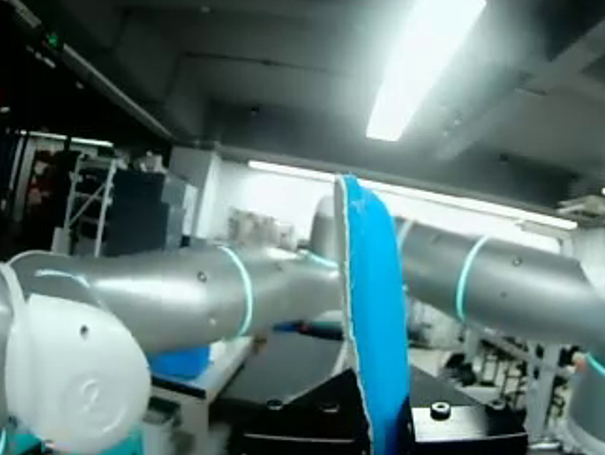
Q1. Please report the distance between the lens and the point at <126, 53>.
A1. About 3.21 meters

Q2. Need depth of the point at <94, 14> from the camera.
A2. About 2.66 meters

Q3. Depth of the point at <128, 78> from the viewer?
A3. About 3.46 meters

